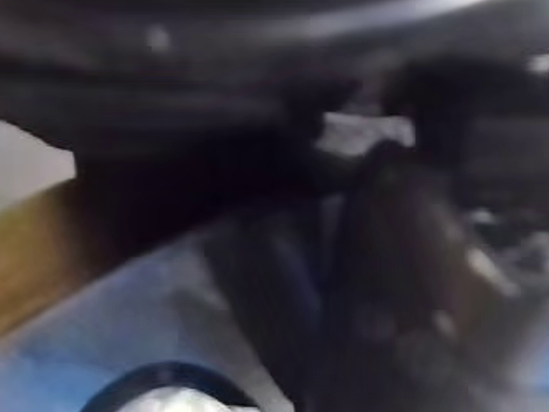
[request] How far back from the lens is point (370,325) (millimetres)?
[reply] 57 millimetres.
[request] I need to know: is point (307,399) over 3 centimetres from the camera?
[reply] Yes.
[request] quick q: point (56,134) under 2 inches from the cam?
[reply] No.
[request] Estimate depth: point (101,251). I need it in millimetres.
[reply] 66 millimetres.
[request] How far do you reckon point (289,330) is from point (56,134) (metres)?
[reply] 0.043 metres.
